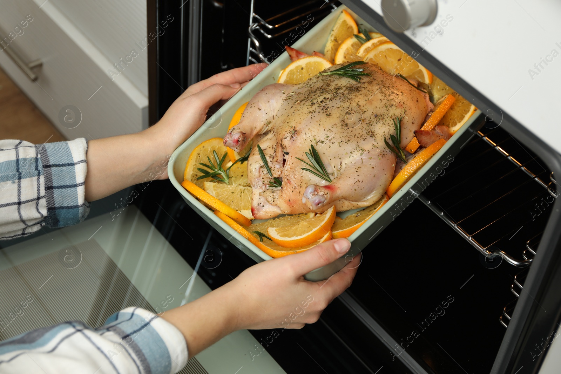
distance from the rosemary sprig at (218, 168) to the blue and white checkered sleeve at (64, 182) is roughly 179 mm
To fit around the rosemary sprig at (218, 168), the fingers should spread 40 mm.
